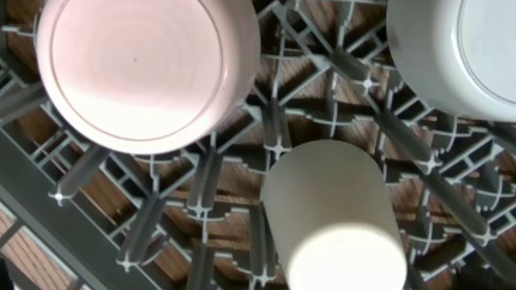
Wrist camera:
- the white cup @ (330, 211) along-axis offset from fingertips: 10.6 cm
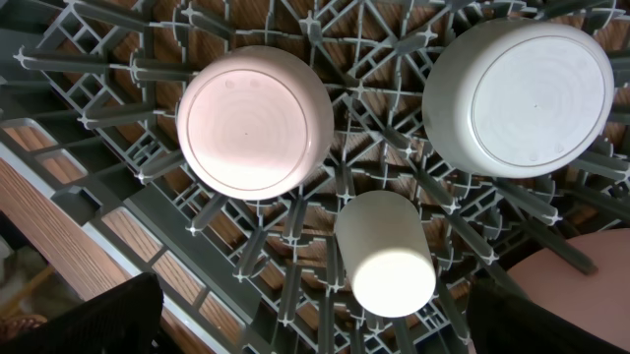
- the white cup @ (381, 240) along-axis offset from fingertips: 10.5 cm
